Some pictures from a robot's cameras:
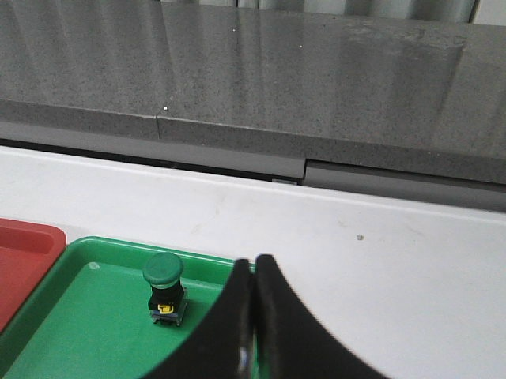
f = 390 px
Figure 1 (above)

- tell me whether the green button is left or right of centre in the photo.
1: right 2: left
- 2
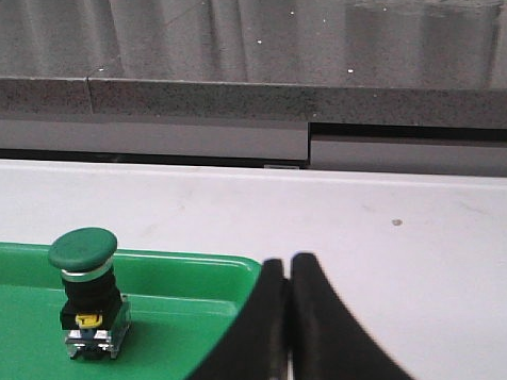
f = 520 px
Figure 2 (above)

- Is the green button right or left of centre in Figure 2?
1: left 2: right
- 1
